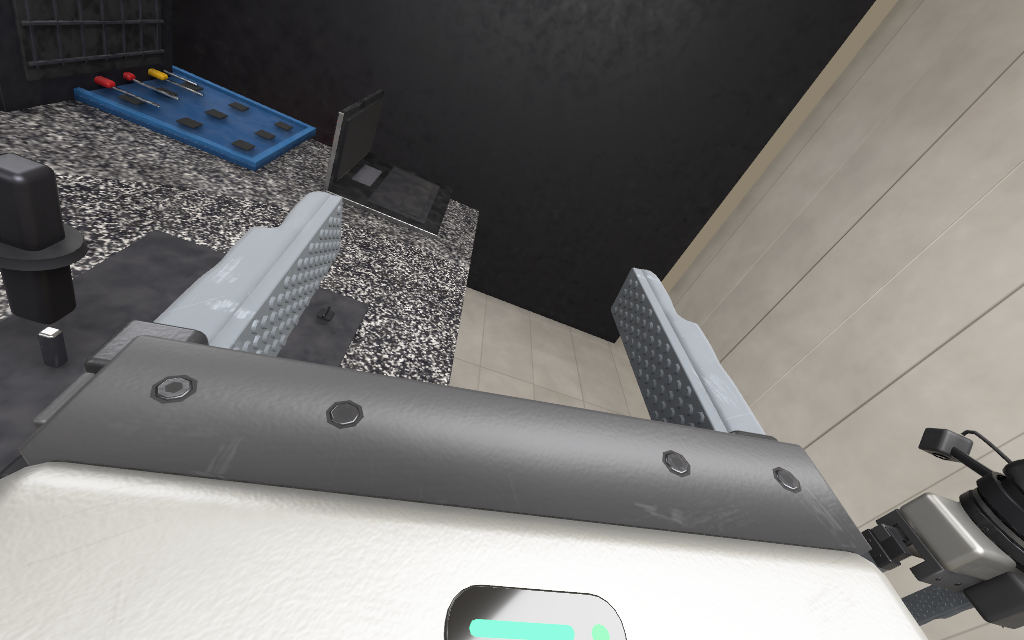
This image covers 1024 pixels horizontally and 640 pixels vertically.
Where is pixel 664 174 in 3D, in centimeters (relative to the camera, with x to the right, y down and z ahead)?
(81.0, -77.2, 226.6)

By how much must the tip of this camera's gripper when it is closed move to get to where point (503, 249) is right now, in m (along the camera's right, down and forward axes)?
(-0.042, -0.395, 2.369)

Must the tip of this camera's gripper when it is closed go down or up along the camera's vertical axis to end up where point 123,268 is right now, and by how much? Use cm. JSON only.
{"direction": "up", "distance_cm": 6.8}

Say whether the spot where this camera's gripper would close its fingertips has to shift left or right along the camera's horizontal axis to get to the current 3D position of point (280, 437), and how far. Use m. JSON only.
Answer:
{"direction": "left", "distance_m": 0.021}

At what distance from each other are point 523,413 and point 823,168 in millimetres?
2466

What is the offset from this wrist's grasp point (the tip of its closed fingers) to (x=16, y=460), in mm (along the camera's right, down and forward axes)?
(-522, 172, 305)

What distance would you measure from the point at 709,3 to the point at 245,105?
1910 mm

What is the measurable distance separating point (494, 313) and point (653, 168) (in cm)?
118.6

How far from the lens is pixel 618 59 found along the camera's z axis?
196.3cm

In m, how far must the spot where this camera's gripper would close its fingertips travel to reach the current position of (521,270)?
2.467

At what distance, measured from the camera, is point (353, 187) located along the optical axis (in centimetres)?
132.5

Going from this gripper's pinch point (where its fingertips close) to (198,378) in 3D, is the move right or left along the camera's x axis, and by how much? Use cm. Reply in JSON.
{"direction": "left", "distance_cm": 3.3}

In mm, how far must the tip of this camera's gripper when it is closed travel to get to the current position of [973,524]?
415

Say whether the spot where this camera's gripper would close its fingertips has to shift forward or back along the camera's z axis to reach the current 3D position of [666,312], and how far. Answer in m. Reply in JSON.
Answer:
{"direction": "back", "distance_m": 0.018}

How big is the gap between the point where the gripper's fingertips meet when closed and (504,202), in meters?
2.292

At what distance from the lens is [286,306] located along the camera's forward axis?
103mm

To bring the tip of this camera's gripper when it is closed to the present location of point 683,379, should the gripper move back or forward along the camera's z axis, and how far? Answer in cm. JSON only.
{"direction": "back", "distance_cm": 3.9}

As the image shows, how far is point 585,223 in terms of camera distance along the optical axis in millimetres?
2426

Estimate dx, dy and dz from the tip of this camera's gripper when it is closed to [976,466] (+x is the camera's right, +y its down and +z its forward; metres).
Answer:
(0.387, 0.141, 0.197)

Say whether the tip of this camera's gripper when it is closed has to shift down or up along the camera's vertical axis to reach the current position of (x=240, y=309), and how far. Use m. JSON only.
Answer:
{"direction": "down", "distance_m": 0.020}
